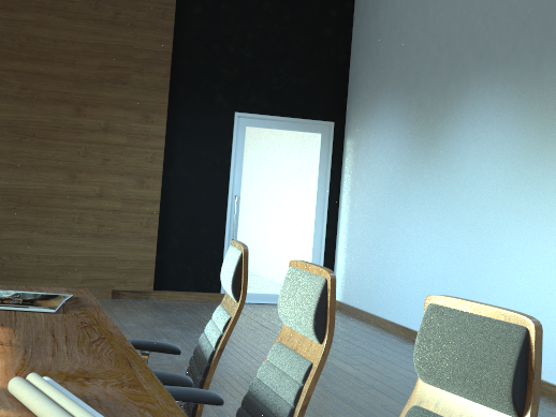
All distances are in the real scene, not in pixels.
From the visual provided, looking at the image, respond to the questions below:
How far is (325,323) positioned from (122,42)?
8137 mm

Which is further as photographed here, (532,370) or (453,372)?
(453,372)

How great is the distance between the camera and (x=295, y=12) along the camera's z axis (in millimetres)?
10936

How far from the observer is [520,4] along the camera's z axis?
754 centimetres

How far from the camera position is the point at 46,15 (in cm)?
1005

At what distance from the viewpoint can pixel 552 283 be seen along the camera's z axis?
6.87 metres

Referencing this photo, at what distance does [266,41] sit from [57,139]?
2613 millimetres

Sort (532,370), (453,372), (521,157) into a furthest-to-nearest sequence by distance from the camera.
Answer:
1. (521,157)
2. (453,372)
3. (532,370)

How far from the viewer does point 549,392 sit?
22.2 feet

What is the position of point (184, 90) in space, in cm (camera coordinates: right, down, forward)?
(-105, -132, 1060)

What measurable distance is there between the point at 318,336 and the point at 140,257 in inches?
314

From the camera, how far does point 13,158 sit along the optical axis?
10016mm

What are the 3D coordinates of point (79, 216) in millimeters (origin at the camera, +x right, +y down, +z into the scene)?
(-2119, 78, 10236)

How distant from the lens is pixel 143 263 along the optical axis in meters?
10.5

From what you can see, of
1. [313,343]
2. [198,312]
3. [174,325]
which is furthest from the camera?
[198,312]

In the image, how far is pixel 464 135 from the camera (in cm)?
831

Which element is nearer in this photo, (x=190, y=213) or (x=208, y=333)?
(x=208, y=333)

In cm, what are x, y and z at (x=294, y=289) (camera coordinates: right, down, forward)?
(5, 24, 284)

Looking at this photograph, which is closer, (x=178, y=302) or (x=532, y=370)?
(x=532, y=370)

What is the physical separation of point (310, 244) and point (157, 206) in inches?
74.3

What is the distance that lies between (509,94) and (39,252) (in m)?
5.25

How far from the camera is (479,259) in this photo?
791 centimetres

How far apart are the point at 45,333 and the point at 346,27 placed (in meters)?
8.49
